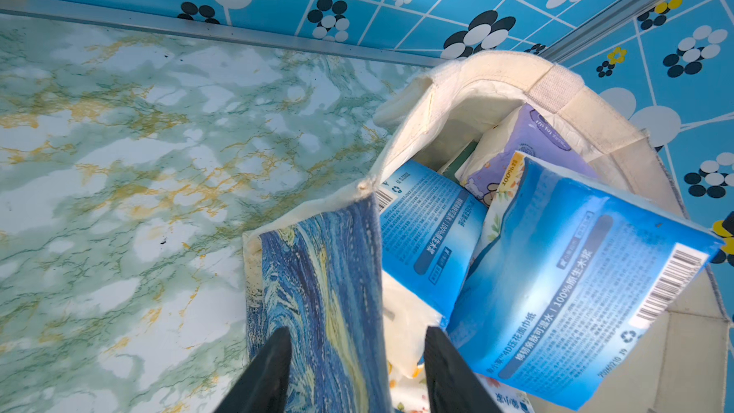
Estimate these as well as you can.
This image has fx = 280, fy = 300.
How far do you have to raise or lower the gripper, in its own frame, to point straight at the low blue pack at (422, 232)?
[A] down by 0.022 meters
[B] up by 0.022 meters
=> A
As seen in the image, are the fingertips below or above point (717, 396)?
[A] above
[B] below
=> A
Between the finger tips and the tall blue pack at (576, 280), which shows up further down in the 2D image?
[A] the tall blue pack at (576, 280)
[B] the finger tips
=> B
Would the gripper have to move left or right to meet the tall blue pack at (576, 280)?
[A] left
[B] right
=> B
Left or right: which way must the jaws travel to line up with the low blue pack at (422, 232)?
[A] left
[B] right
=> B
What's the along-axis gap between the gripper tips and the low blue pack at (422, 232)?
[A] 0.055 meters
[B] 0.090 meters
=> B
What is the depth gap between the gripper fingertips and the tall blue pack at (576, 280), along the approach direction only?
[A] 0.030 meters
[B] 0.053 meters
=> B
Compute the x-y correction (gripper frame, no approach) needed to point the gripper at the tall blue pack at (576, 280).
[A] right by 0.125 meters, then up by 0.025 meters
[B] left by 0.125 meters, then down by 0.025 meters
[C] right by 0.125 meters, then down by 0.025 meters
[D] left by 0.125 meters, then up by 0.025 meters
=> C
